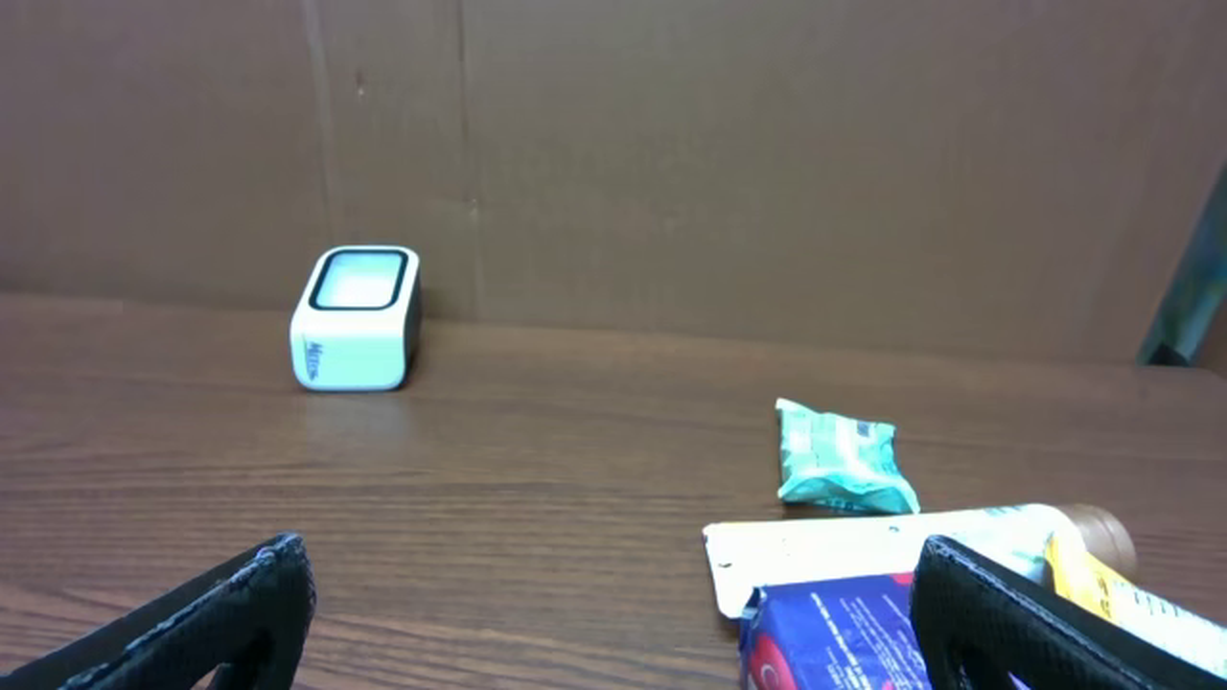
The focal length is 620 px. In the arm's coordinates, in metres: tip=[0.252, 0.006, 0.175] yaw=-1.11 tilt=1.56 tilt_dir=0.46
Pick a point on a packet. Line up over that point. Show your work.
Packet: at (836, 449)
Going straight down, the gripper lands: below the image
Gap right in the image ≈ 0.159 m
Gap up in the image ≈ 0.276 m
Image right, in the arm's axes = (cos(yaw), sin(yaw)) = (cos(-1.11), sin(-1.11)) = (0.445, -0.896)
Image up, in the arm's axes = (-sin(yaw), cos(yaw)) = (0.896, 0.445)
Move = gap right × image right + gap up × image up = 0.159 × (0.445, -0.896) + 0.276 × (0.896, 0.445) = (0.318, -0.020) m
New position = tip + move = (0.252, 0.006) + (0.318, -0.020) = (0.570, -0.014) m
Length of the move = √(0.318² + (-0.020)²) = 0.319 m
Lined up already (within 0.02 m)? 0.319 ≥ 0.02, so no
